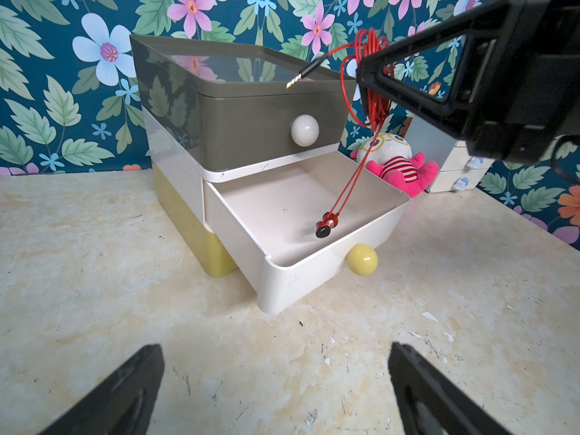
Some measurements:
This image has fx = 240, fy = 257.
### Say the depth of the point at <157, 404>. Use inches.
8.0 in or so.

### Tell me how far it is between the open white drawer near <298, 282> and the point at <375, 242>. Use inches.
That's roughly 4.9 in.

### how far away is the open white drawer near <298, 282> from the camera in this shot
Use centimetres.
Close to 20.1 cm.

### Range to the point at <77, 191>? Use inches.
Around 15.2 in.

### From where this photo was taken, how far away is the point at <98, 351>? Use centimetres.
Looks like 22.5 cm.

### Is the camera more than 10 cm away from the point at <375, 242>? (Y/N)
Y

